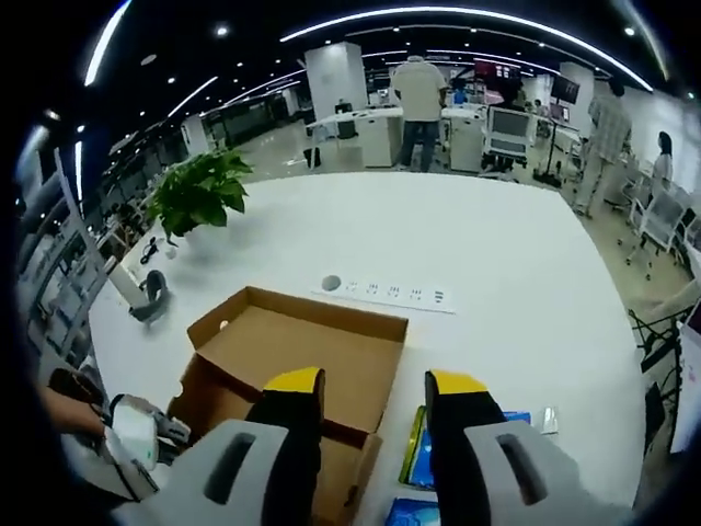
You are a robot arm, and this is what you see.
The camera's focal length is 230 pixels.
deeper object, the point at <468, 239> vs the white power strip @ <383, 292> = The point at <468, 239>
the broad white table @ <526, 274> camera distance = 16.0 inches
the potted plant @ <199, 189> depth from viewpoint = 18.0 inches
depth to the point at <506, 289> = 15.3 inches
